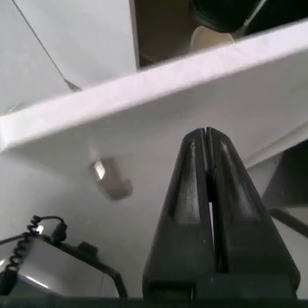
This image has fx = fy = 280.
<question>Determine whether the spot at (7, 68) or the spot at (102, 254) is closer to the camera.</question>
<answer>That would be the spot at (102, 254).</answer>
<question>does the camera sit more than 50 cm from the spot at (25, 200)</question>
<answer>Yes</answer>
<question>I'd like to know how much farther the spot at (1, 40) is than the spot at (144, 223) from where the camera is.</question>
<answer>21.3 cm farther.</answer>
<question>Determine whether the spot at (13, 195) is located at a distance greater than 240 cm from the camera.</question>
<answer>No</answer>
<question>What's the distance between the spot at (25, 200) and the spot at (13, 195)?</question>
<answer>Looks like 4.0 cm.</answer>
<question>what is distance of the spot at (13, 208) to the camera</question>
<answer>96.1 cm from the camera.</answer>
